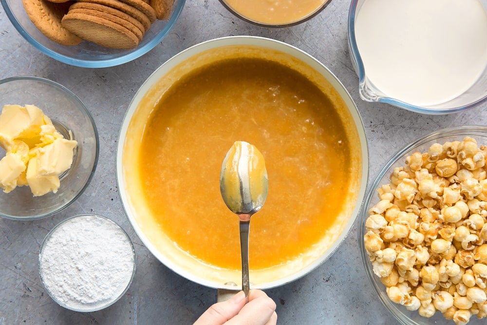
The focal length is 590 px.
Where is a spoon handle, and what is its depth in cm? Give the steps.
Location: (245, 256)
Edge pixels: (244, 221), (246, 302)
Size in pixels = sqrt((246 - 244)^2 + (302 - 221)^2) = 81 px
Physical size: about 7.4 cm
Depth = focal length * physical size / size in pixels = 590 * 7.4 / 81 = 53.9 cm
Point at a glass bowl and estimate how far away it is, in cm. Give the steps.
Location: (86, 262)
Edge pixels: (52, 299), (120, 227)
Size in pixels = sqrt((120 - 52)^2 + (299 - 227)^2) = 99 px
Physical size: about 9.6 cm
Depth = focal length * physical size / size in pixels = 590 * 9.6 / 99 = 57.2 cm
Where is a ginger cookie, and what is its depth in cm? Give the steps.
Location: (100, 30)
Edge pixels: (63, 18), (138, 43)
Size in pixels = sqrt((138 - 63)^2 + (43 - 18)^2) = 79 px
Physical size: about 7.3 cm
Depth = focal length * physical size / size in pixels = 590 * 7.3 / 79 = 54.5 cm
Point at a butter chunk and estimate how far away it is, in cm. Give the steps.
Location: (55, 157)
Edge pixels: (37, 173), (74, 140)
Size in pixels = sqrt((74 - 37)^2 + (173 - 140)^2) = 50 px
Physical size: about 4.7 cm
Depth = focal length * physical size / size in pixels = 590 * 4.7 / 50 = 55.5 cm
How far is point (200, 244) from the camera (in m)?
0.597
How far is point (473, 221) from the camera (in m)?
0.550
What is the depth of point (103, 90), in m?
0.612
